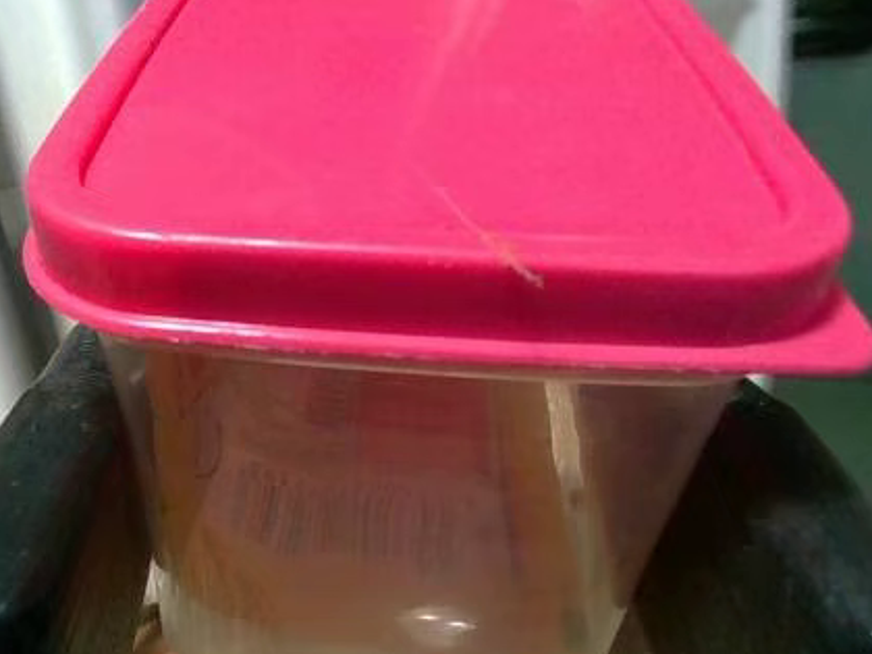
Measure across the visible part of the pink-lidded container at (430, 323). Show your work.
Real size ~ 6.8 cm
Endpoints: (114, 47), (661, 525)
Size in pixels = sqrt((661 - 114)**2 + (525 - 47)**2) = 726 px
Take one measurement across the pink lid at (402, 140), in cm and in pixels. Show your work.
Real size ~ 6.1 cm
Endpoints: (54, 129), (807, 153)
Size in pixels = sqrt((807 - 54)**2 + (153 - 129)**2) = 753 px
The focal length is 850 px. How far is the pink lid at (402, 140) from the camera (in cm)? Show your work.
Depth = focal length * real size / size in pixels = 850 * 6.1 / 753 = 6.9 cm
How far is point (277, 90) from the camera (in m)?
0.077
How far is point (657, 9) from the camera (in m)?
0.090
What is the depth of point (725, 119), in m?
0.073
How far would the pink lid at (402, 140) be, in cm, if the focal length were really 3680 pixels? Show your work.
Depth = focal length * real size / size in pixels = 3680 * 6.1 / 753 = 29.8 cm
